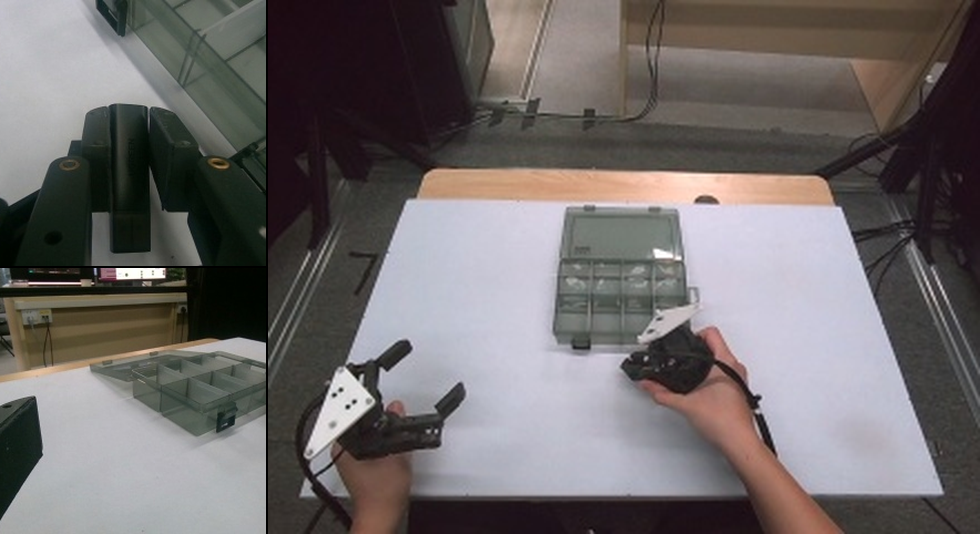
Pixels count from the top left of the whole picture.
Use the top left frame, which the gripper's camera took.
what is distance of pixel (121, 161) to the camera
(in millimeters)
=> 96 millimeters.
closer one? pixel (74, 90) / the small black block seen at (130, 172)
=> The small black block seen at (130, 172).
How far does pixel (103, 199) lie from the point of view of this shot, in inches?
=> 3.2 inches.
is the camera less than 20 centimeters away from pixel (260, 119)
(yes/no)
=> Yes.
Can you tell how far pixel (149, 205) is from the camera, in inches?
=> 3.6 inches.
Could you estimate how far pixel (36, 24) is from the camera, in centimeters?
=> 15.1 centimeters.
